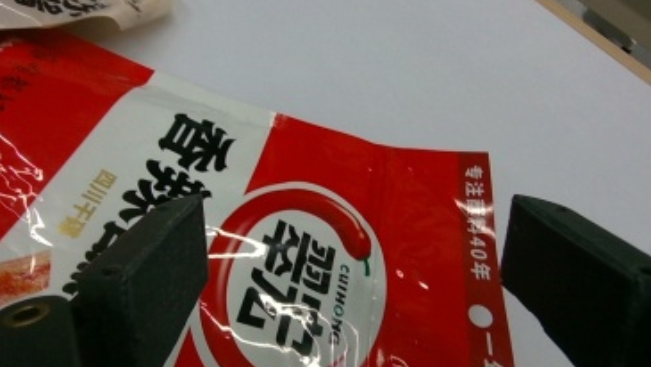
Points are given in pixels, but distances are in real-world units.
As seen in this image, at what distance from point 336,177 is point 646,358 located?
12.0 centimetres

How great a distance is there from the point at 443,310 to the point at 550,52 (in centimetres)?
26.1

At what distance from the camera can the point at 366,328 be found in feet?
0.423

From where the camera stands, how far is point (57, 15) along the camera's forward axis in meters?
0.158

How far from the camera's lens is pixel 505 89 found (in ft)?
0.842

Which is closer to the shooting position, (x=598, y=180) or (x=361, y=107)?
(x=361, y=107)

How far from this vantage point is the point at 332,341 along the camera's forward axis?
124 mm

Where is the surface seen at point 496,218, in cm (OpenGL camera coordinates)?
(8.5, -1.7, -19.2)

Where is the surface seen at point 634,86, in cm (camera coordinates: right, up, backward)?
(24.9, 7.8, -31.4)

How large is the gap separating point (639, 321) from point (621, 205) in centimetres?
20.2

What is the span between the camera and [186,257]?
0.082 meters

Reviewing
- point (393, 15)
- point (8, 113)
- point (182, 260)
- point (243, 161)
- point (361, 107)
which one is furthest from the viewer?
point (393, 15)

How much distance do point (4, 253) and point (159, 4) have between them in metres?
0.138

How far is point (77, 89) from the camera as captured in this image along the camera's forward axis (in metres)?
0.143

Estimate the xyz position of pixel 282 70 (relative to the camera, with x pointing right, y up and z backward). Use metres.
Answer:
(-0.023, 0.060, -0.205)

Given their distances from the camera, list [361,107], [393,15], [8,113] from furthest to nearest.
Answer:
[393,15], [361,107], [8,113]

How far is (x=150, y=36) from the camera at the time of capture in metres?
0.191

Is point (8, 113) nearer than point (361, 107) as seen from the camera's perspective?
Yes

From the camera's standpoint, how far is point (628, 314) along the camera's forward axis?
0.065m

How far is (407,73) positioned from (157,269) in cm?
20.1

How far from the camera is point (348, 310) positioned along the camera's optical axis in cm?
13.2

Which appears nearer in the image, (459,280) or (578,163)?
(459,280)

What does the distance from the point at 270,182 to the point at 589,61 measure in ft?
0.982
